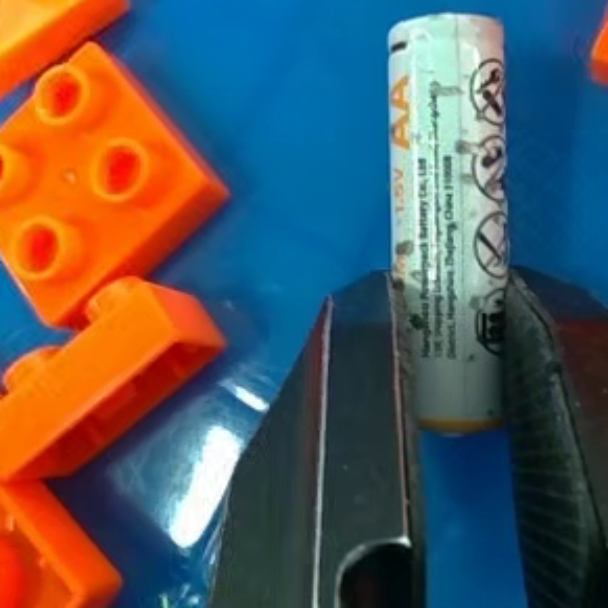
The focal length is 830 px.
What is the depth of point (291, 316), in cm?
11.7
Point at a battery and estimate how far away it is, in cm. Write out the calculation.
Location: (446, 57)
Opposite edges: (446, 15), (453, 431)
Span in pixels = sqrt((453 - 446)**2 + (431 - 15)**2) = 416 px
Physical span ~ 4.8 cm
Depth = focal length * physical span / span in pixels = 830 * 4.8 / 416 = 9.6 cm
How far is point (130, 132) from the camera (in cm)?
12.1
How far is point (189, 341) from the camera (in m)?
0.110
